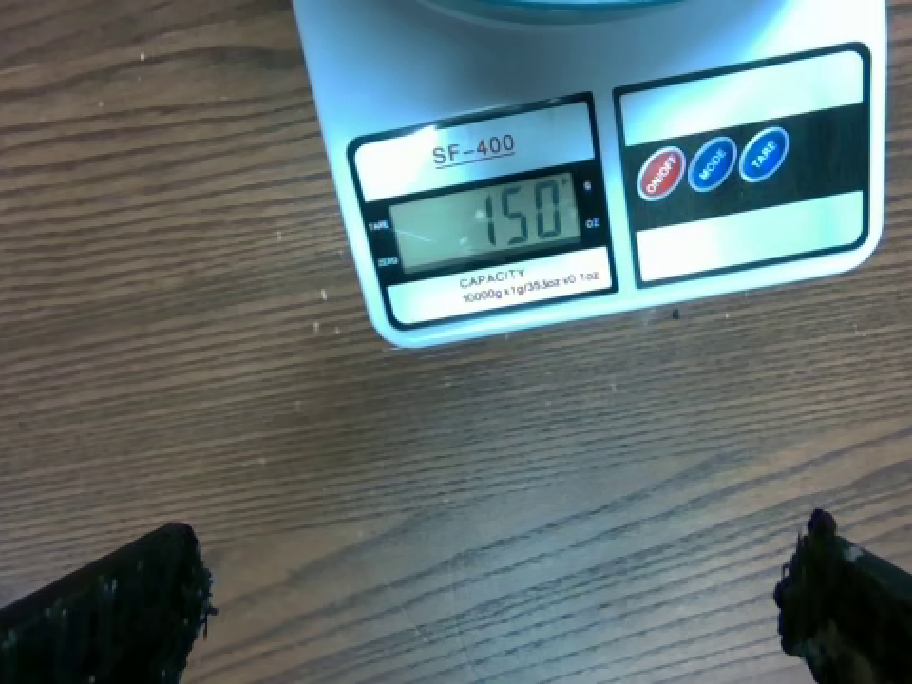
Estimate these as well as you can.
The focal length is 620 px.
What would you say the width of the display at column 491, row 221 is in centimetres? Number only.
2.0
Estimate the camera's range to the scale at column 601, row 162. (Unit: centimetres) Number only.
17.1
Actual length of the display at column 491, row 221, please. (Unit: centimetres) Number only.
5.1
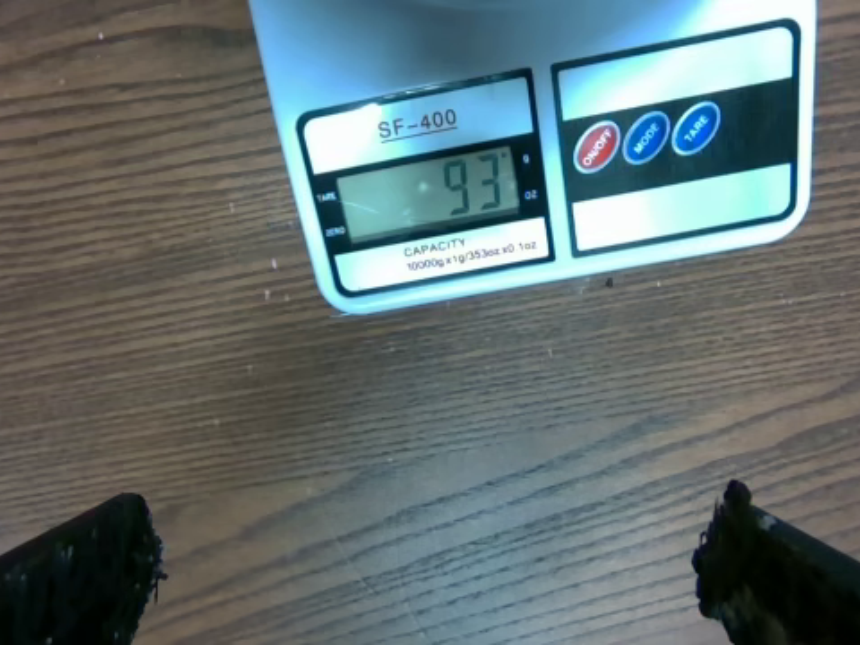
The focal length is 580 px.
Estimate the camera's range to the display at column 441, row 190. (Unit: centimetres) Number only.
17.3
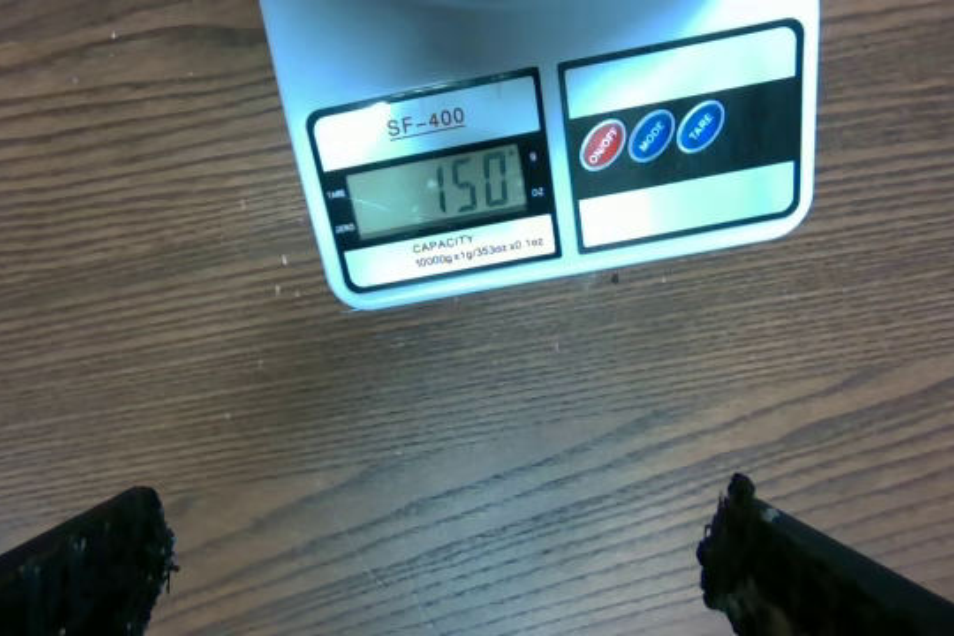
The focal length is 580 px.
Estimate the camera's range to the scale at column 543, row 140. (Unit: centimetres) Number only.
16.8
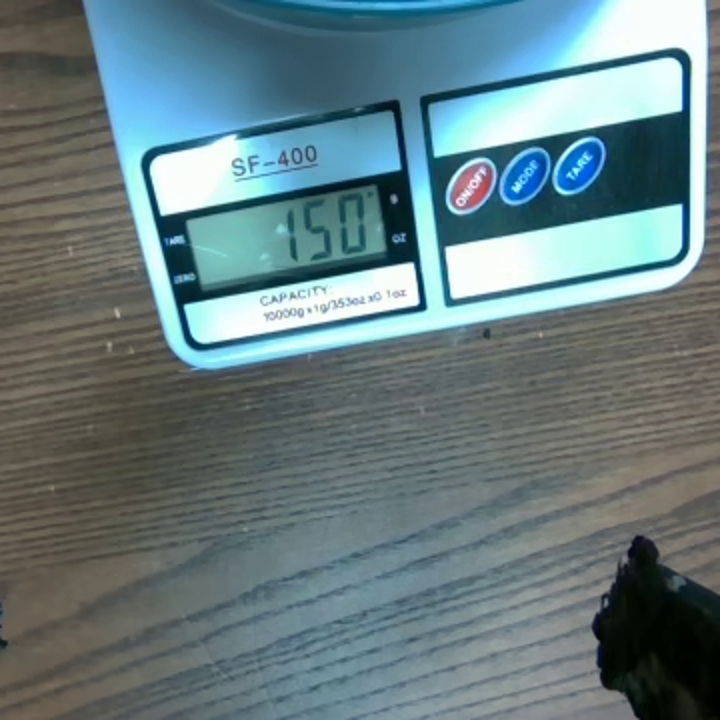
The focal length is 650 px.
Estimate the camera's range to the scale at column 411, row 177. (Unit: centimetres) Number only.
17.1
